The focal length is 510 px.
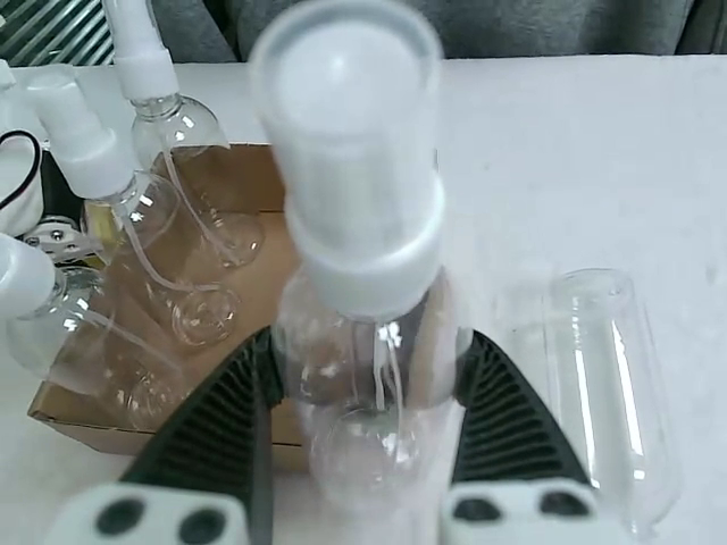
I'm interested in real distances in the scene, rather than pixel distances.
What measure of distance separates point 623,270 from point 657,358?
5.3 cm

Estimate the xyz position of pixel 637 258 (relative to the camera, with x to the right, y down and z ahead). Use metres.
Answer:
(0.142, -0.008, 0.282)

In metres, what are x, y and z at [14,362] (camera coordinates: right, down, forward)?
(-0.200, 0.049, 0.281)

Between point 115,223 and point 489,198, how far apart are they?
208 millimetres

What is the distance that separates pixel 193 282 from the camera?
0.954 ft

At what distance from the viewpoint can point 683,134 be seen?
0.336 m

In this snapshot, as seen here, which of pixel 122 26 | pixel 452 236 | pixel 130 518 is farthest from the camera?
pixel 452 236

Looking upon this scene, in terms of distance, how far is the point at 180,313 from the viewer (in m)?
0.281

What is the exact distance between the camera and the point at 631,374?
241mm

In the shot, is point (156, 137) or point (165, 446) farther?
point (156, 137)

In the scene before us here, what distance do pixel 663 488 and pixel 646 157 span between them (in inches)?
8.13

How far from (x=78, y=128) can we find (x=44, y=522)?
0.177 metres

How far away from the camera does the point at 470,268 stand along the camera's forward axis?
11.37 inches

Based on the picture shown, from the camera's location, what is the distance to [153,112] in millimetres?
247

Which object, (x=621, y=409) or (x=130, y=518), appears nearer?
(x=130, y=518)

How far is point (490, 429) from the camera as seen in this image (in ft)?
0.324

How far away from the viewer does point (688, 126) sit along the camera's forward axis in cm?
34.0

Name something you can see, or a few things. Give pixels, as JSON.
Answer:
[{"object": "clear cylinder", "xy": [603, 386]}]
